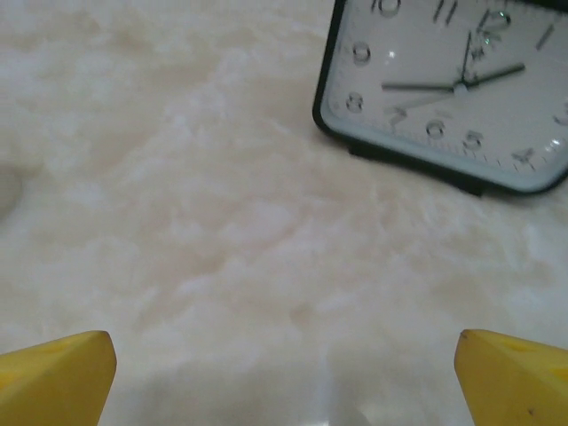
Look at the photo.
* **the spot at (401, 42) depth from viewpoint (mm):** 168
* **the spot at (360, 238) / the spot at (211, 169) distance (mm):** 95
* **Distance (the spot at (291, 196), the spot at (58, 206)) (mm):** 126
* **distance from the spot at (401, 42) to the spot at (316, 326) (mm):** 142
